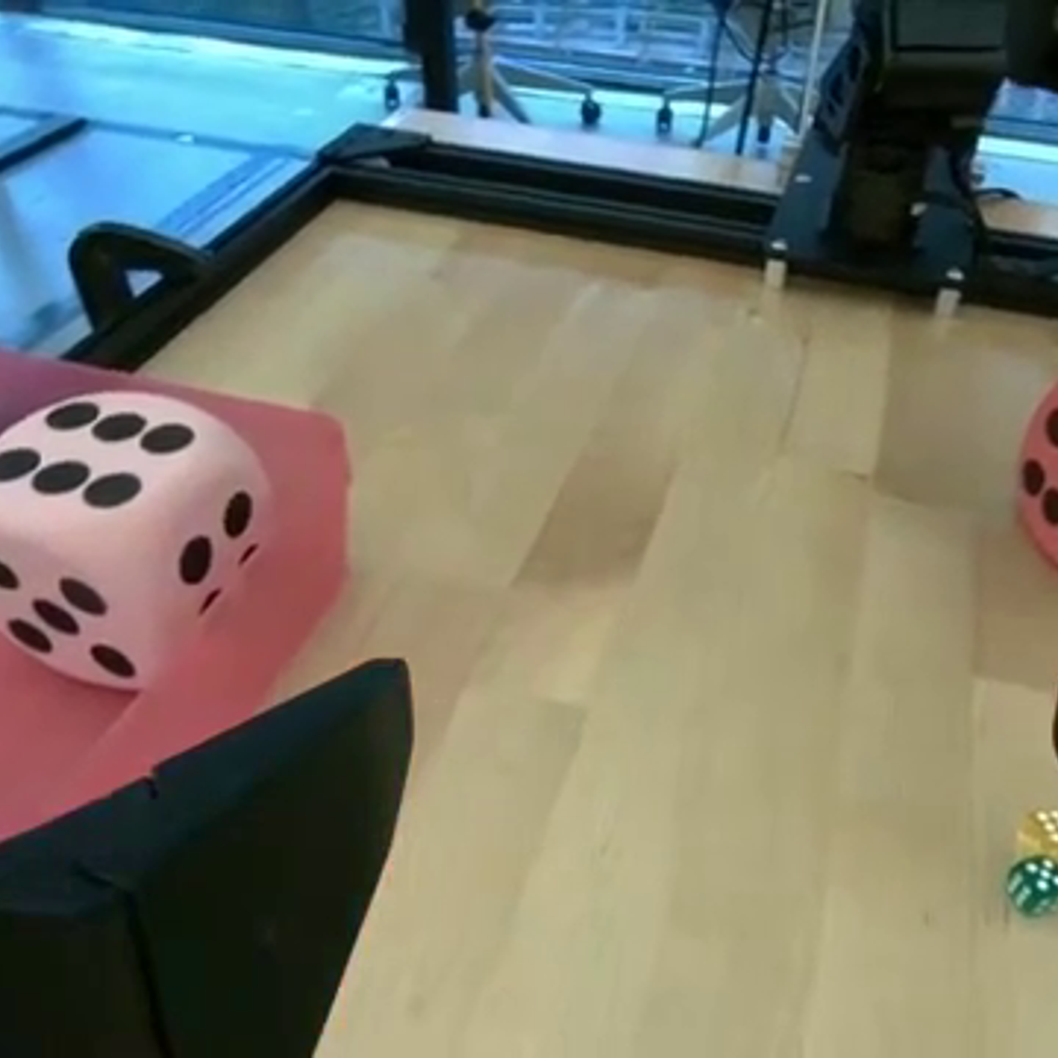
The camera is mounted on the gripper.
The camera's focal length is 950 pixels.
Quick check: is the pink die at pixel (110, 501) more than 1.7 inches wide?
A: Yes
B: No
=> A
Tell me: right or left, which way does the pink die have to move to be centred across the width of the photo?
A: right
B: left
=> A
